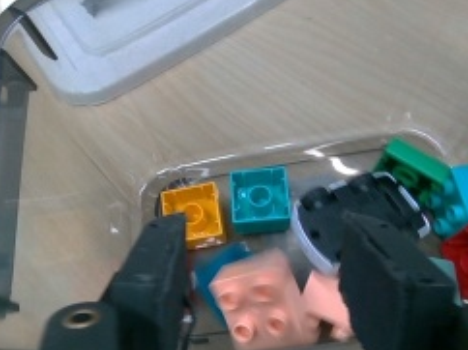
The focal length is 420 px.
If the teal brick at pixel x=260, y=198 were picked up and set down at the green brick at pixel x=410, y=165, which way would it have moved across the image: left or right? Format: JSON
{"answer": "right"}
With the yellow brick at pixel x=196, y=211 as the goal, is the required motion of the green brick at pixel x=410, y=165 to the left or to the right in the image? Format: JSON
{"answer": "left"}
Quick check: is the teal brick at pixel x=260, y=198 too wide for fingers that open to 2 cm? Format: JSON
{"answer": true}
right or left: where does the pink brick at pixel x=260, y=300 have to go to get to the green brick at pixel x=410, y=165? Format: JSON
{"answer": "right"}
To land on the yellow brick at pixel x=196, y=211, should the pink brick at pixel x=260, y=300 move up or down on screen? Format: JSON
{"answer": "up"}
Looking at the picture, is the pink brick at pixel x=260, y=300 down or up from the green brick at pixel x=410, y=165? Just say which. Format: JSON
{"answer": "down"}
